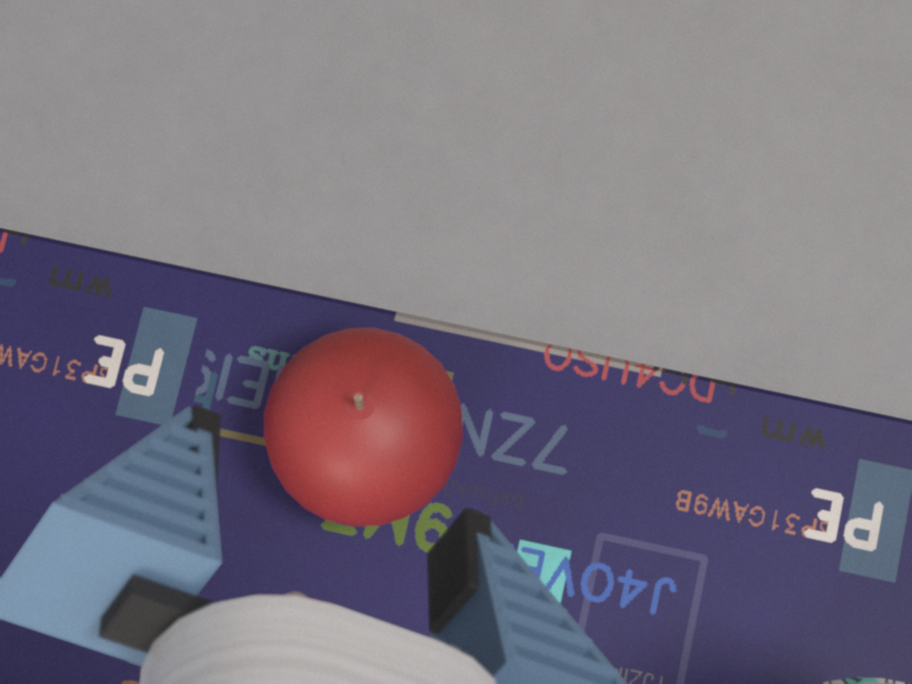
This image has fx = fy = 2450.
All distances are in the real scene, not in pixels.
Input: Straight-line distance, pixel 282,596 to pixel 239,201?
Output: About 134.3 cm apart.
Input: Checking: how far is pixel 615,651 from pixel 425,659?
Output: Straight line: 31.3 cm.
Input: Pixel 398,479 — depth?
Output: I'd estimate 73.9 cm.
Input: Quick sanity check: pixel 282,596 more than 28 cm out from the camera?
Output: Yes.
